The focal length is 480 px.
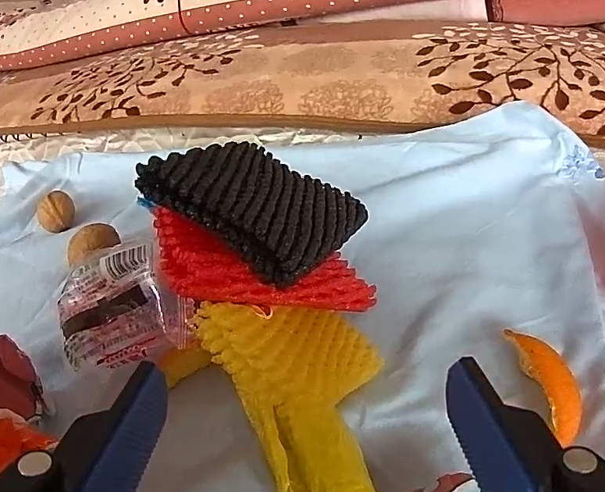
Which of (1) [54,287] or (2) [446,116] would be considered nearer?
(1) [54,287]

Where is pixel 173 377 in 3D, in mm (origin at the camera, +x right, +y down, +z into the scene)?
(-62, 63, 220)

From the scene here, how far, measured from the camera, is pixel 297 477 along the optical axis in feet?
0.501

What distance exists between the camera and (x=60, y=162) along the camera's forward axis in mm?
405

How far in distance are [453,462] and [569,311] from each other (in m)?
0.100

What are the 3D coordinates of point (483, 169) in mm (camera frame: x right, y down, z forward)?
(128, -54, 320)

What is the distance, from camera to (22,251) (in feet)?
1.092

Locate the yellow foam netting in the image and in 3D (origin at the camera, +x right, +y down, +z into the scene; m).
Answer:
(306, 378), at (0.001, 0.049, 0.174)

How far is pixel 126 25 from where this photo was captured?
78.4 cm

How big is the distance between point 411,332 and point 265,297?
0.084m

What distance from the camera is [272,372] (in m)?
0.171

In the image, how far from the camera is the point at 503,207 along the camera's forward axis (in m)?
0.299

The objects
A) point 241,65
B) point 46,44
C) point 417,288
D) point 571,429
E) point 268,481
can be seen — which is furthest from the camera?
point 46,44

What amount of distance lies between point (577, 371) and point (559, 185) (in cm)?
16.0

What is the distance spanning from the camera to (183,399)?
21.5cm

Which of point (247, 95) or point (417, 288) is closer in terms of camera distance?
point (417, 288)

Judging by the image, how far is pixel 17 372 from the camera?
0.190 meters

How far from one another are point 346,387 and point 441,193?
180 millimetres
